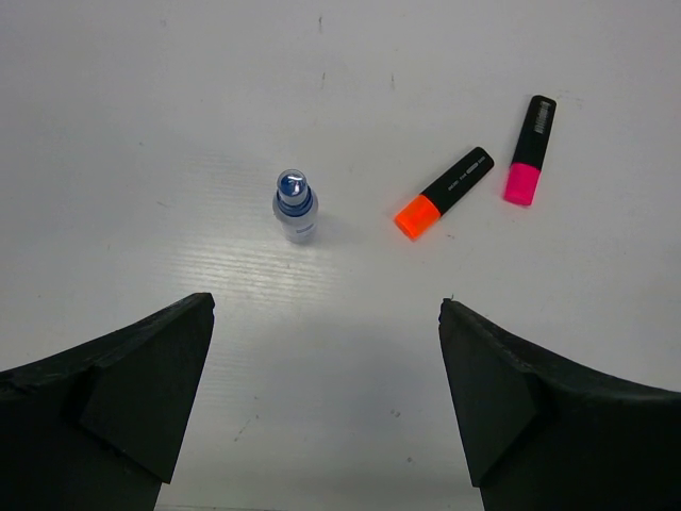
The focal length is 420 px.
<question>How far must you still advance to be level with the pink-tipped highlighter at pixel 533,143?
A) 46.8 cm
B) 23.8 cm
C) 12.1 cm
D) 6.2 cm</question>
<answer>B) 23.8 cm</answer>
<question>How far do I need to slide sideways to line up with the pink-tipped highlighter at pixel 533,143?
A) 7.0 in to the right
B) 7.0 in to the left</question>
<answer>A) 7.0 in to the right</answer>
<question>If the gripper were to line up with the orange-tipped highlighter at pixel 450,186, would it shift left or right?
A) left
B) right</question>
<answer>B) right</answer>
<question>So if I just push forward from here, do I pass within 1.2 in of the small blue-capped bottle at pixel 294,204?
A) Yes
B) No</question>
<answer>B) No</answer>
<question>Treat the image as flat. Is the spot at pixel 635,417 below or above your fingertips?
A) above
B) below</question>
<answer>B) below</answer>
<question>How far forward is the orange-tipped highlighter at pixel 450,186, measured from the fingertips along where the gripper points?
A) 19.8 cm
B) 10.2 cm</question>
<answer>A) 19.8 cm</answer>
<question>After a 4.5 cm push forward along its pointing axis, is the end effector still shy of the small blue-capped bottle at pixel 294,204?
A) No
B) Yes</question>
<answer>B) Yes</answer>
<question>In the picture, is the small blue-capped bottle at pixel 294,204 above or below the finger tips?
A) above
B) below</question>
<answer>A) above</answer>
